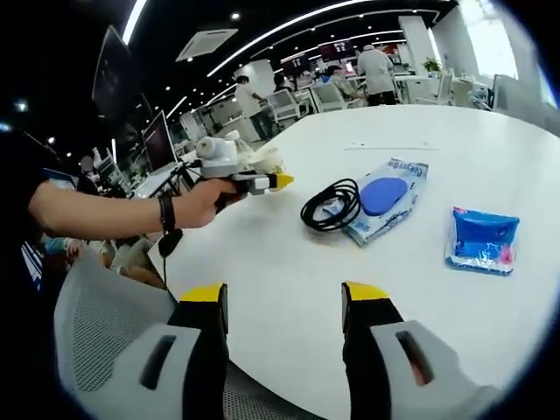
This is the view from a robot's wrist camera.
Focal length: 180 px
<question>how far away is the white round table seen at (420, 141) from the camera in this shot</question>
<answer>397 mm</answer>
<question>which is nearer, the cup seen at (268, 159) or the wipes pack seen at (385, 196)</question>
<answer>the wipes pack</answer>
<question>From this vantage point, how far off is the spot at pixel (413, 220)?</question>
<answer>234 mm</answer>
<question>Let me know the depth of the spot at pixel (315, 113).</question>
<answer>2917 mm</answer>
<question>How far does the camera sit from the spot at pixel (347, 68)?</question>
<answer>2271 mm</answer>
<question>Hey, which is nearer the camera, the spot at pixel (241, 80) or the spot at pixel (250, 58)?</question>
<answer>the spot at pixel (241, 80)</answer>
